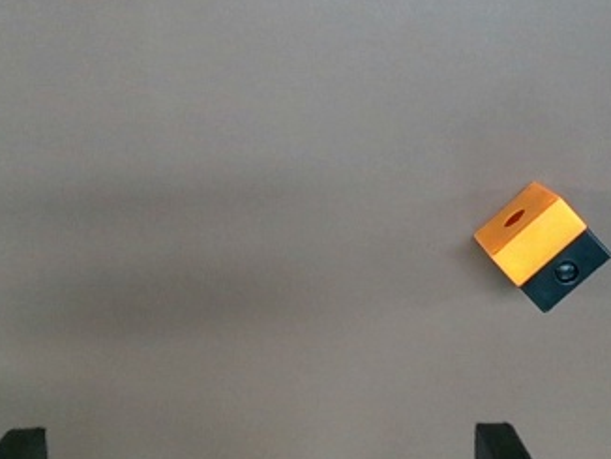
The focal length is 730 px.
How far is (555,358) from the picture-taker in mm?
669

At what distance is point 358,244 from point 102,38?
0.285 metres

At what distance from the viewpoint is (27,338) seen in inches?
26.66

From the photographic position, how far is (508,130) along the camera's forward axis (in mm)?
619

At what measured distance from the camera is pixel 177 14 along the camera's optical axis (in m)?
0.602

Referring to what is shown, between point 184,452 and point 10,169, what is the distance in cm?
30.8

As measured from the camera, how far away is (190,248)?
2.141ft

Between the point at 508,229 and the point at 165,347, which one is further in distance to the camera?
the point at 165,347

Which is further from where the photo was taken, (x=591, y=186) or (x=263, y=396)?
(x=263, y=396)

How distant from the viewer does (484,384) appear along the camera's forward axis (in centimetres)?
67.8

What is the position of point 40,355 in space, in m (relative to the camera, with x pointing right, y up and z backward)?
(-0.245, -0.115, -0.681)

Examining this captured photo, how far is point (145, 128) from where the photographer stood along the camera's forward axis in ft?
2.057

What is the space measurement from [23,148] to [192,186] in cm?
15.2

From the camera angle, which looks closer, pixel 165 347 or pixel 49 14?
pixel 49 14

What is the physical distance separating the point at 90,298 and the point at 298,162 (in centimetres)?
22.8

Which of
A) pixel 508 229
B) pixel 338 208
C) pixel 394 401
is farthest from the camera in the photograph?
pixel 394 401

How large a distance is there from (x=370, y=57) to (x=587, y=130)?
19.8cm

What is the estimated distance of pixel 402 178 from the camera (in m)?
0.632

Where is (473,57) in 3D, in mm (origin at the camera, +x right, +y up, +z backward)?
(142, 146, -604)

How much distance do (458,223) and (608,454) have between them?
267 millimetres

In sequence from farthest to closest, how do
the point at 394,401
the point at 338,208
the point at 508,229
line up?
the point at 394,401 → the point at 338,208 → the point at 508,229

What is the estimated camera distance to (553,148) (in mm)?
622

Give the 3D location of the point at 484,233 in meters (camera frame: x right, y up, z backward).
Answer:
(0.153, -0.003, -0.622)
